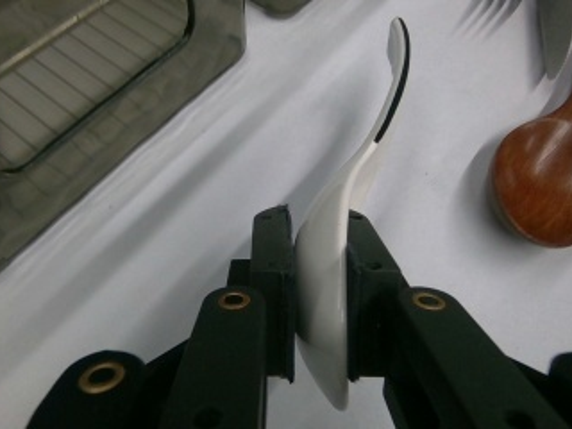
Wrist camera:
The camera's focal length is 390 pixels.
At what distance from the camera does the wooden spoon at pixel (547, 168) appear in inches? Leave out the unit.
5.7

how far is the wooden spoon at pixel (547, 168) from the surface at (9, 108) in real life
(in inches) Leave out the unit.
8.6

How far is the surface at (197, 381) from where the picture was taken in inches? Leave out the unit.
2.1

the depth at the surface at (111, 47) in inches? Leave out the unit.
7.1

Tell me whether the surface at (9, 108) is closer to the camera than the surface at (528, 333).
no

